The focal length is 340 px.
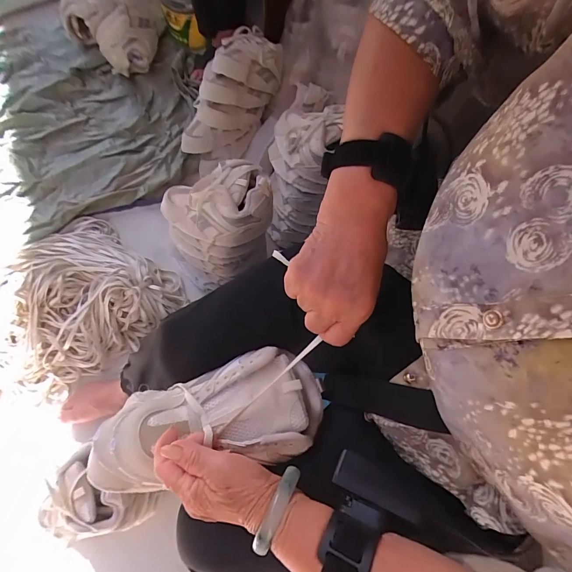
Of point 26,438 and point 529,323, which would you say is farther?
point 26,438

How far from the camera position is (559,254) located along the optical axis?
173mm

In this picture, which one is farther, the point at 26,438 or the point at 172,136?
the point at 172,136

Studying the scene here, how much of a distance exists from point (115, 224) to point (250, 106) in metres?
0.44

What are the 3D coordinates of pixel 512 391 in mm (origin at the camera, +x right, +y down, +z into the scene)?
(115, 53, 174)

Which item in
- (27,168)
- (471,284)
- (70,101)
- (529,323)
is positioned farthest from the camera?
(70,101)

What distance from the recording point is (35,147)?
91.8 centimetres

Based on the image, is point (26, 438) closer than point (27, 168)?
Yes

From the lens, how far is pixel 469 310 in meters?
0.20

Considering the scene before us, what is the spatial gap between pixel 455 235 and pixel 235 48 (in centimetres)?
78.6

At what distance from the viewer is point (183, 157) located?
0.95 metres

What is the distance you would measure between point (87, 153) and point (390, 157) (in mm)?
928

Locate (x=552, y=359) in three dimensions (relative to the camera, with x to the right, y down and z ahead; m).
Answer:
(0.127, 0.035, 0.164)

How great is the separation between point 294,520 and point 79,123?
1126 millimetres

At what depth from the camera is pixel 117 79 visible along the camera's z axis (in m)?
1.02

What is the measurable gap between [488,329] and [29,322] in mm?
845

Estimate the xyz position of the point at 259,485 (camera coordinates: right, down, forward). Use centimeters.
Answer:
(-2.1, 15.8, 27.2)

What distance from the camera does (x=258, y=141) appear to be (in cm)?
86.9

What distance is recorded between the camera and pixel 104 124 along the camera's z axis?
986 mm

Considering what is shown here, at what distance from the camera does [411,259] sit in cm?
31.3

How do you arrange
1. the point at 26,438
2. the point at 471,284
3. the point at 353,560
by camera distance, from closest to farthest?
the point at 471,284 → the point at 353,560 → the point at 26,438

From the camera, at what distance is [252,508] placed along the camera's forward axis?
26.5 cm

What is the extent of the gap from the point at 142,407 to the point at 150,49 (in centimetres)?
110.3
